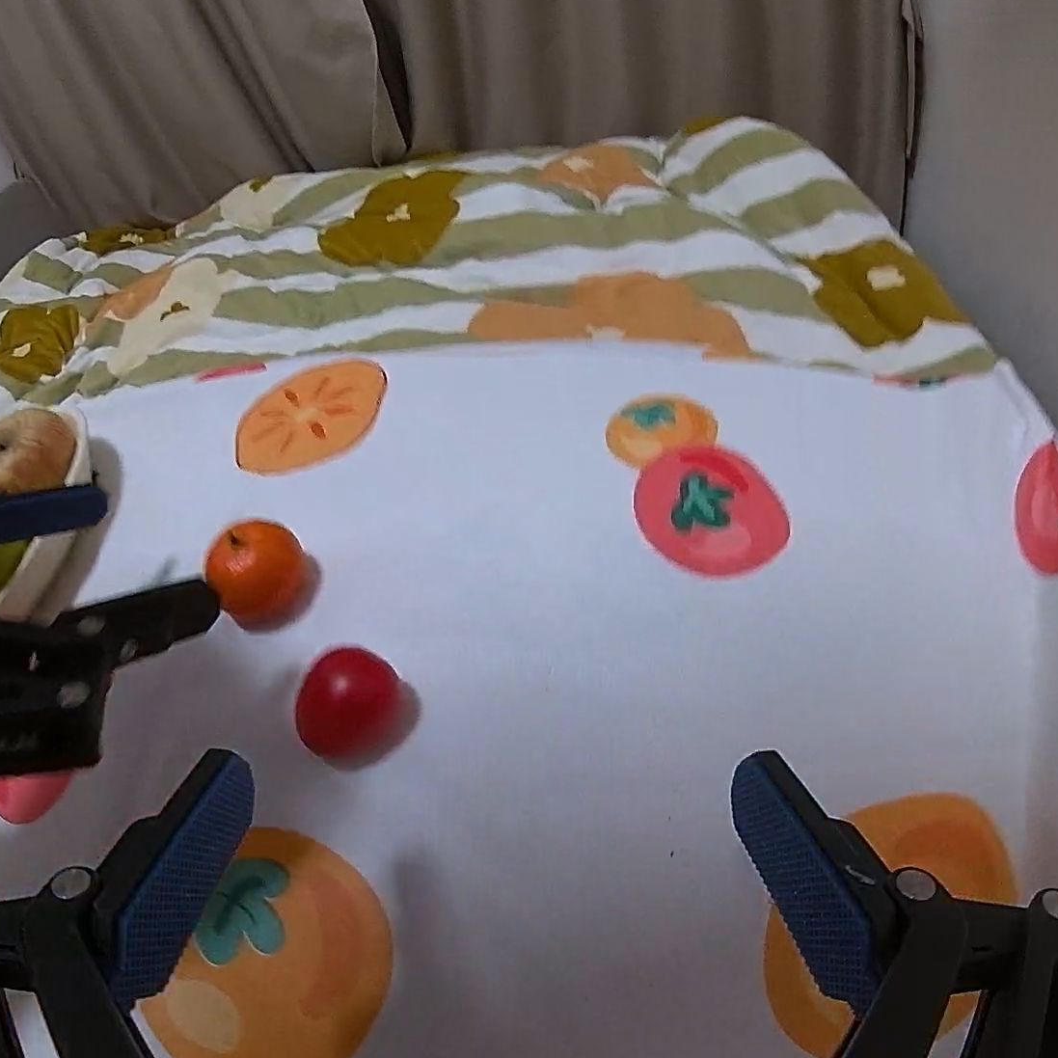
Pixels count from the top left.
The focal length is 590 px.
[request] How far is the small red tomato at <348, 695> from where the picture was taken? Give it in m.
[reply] ~0.168 metres.
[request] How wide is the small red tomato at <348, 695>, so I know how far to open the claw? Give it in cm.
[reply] ~3.0 centimetres.
